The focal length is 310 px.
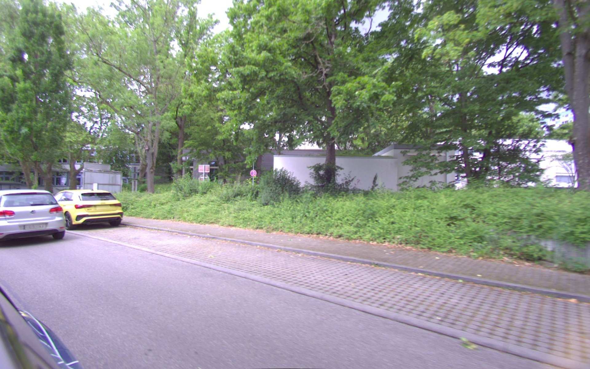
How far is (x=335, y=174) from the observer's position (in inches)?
535

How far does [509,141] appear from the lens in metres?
11.8

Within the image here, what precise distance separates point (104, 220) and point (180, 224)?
2.61 metres

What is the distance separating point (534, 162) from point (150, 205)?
16.4m

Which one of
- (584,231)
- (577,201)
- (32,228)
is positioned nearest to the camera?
(584,231)

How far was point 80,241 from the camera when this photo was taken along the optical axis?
851cm

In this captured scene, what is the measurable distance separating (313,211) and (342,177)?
6846 mm

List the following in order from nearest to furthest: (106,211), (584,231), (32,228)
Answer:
(584,231), (32,228), (106,211)

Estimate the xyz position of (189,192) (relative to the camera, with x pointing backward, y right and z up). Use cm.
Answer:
(-1519, -501, -43)

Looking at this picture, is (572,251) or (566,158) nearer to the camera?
(572,251)

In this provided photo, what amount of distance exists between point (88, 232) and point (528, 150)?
15.4m

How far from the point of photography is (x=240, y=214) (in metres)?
11.3

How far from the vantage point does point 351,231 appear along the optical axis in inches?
324

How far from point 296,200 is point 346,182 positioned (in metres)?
3.86

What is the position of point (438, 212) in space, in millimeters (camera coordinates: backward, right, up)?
(-7594, 3665, -685)

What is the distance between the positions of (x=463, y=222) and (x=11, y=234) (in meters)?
10.6

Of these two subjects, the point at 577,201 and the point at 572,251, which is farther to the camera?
the point at 577,201

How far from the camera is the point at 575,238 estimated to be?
4999mm

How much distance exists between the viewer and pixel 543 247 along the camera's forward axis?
5.47 meters

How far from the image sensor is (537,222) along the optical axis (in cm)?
577

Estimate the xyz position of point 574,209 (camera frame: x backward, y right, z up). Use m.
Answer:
(-5.52, 5.11, -0.45)

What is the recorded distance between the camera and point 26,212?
762 cm

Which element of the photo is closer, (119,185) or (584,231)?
(584,231)
